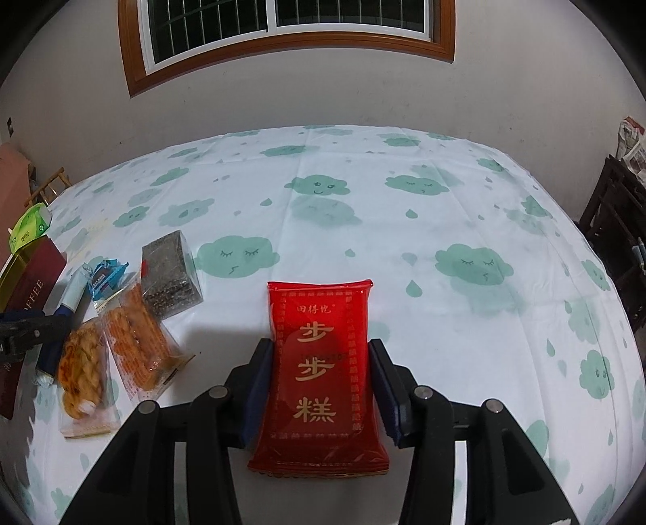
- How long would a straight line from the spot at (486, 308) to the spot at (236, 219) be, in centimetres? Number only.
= 21
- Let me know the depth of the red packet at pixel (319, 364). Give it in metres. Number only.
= 0.11
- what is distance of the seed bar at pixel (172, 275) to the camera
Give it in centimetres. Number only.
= 13
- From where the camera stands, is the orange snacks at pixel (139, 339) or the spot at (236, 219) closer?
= orange snacks at pixel (139, 339)
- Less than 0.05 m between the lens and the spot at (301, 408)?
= no
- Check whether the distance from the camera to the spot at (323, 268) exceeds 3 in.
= yes
